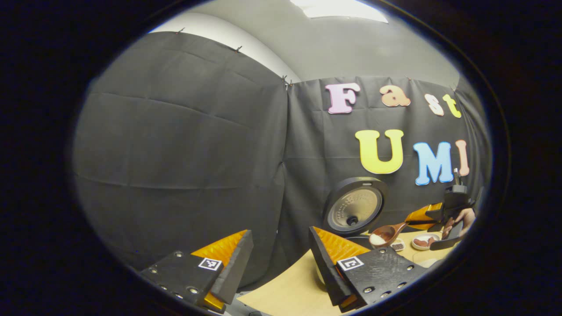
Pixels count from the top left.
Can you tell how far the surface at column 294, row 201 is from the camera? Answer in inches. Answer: 35.6 in
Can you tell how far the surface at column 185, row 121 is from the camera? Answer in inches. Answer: 20.7 in
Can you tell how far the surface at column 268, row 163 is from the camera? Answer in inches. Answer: 37.3 in
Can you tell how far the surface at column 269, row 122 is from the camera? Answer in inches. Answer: 38.5 in
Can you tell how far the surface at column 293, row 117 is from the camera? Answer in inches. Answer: 41.7 in
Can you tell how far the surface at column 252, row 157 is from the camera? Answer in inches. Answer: 33.5 in
